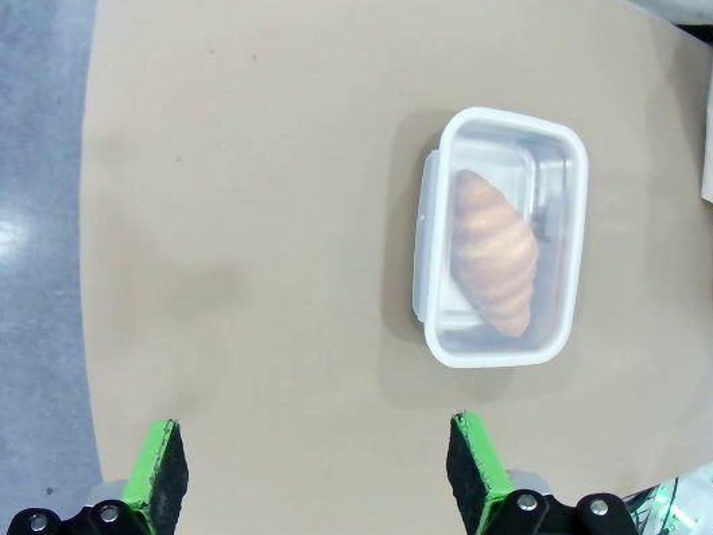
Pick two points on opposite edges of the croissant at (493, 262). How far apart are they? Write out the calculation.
Real size ≈ 12.1 cm
Edge pixels: (490, 325), (498, 189)
Size in pixels = √((498 − 490)² + (325 − 189)²) = 136 px
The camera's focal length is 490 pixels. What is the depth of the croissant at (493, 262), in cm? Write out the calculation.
Distance = focal length × real size / size in pixels = 490 × 12.1 / 136 = 43.6 cm
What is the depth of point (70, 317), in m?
1.188
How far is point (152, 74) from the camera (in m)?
0.330
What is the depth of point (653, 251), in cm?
46.1
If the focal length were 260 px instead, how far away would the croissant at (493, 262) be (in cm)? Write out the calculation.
Distance = focal length × real size / size in pixels = 260 × 12.1 / 136 = 23.1 cm
